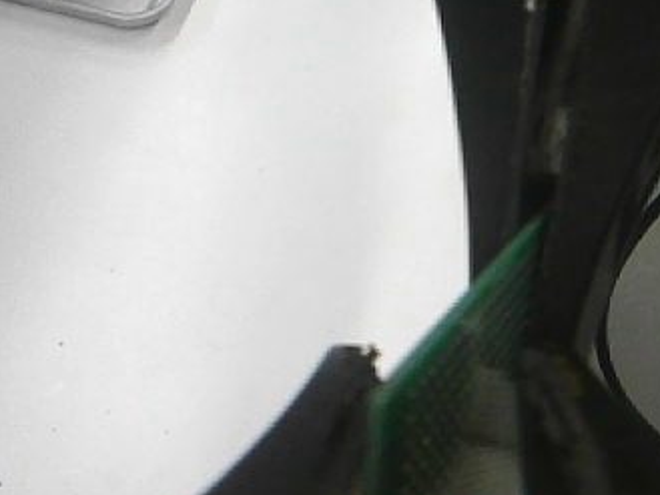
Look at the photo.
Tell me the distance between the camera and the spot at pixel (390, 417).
10.2 centimeters
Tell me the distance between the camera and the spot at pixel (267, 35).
42.9 centimeters
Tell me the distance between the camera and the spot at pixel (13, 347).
33.8 centimeters
